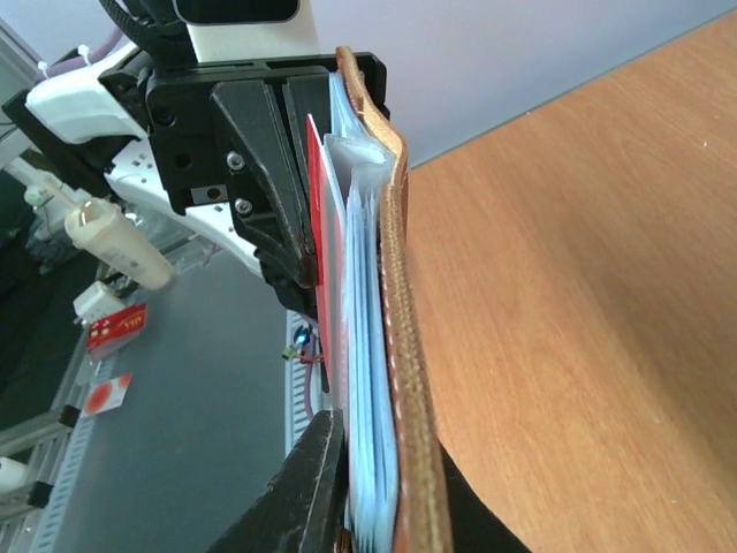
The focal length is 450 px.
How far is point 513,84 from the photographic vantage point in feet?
2.276

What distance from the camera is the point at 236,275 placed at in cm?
72.2

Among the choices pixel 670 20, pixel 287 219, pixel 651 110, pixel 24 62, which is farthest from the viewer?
pixel 670 20

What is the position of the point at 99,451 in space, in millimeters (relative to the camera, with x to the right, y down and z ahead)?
(-364, 244, 615)

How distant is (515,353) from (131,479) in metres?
0.482

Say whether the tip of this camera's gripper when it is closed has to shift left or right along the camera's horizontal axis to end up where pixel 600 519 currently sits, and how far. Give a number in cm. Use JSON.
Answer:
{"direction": "right", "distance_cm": 16.8}

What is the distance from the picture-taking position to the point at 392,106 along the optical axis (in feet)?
2.297

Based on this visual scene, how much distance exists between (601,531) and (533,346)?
158mm

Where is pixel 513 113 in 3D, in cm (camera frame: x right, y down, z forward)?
(23.8, -25.7, 72.6)

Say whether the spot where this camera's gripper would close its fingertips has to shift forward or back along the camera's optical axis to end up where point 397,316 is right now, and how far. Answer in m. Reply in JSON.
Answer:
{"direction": "back", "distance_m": 0.028}

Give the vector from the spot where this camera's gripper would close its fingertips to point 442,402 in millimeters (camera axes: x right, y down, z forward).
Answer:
(74, 90, 338)

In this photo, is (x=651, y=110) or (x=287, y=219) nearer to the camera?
(x=287, y=219)

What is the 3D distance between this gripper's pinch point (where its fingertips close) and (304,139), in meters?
0.099

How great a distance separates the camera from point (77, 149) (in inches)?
17.65

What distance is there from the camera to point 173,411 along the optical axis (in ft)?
1.951

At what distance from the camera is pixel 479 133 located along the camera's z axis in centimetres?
74.4

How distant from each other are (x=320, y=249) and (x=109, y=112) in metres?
0.303

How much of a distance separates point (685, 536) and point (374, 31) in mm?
632

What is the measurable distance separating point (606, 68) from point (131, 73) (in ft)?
2.244

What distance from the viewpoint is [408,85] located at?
2.227 feet

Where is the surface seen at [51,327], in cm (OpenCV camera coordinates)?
(-199.9, 34.7, 285.4)

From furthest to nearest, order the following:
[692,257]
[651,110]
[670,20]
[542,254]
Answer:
[670,20] > [651,110] > [542,254] > [692,257]

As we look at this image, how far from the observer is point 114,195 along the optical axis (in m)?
0.492

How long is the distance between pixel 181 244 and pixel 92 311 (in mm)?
193

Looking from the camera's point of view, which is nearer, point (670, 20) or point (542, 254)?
point (542, 254)

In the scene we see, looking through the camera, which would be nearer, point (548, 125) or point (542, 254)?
point (542, 254)

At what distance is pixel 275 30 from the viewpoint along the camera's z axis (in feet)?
0.559
